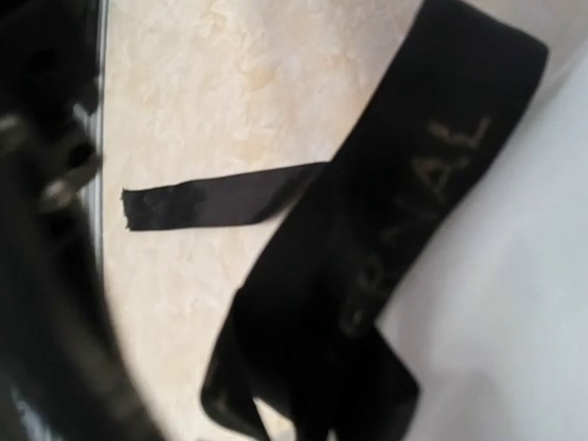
> Find the distance between pixel column 260, row 14 and the camera.
approx. 258 mm
> Find the distance between pixel column 237, row 181 and the camera.
approx. 237 mm
> Find the distance between pixel column 318, row 114 and the camera.
approx. 214 mm
> Find the distance between pixel column 302, row 98 and the camera.
approx. 222 mm
> Find the distance between pixel column 213, row 4 and the camera.
approx. 291 mm
